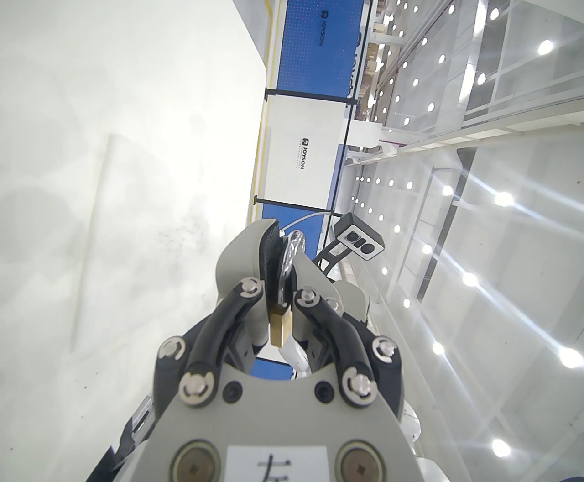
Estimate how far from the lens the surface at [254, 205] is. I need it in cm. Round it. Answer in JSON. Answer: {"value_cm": 325}
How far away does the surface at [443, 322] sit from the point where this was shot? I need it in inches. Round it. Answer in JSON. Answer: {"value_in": 163}
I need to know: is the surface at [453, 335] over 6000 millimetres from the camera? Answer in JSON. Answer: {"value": false}
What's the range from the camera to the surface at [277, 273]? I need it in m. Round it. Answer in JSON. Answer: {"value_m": 0.12}
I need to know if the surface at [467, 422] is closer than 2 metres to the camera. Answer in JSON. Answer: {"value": false}
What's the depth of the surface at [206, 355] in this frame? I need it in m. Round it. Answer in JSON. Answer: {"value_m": 0.07}
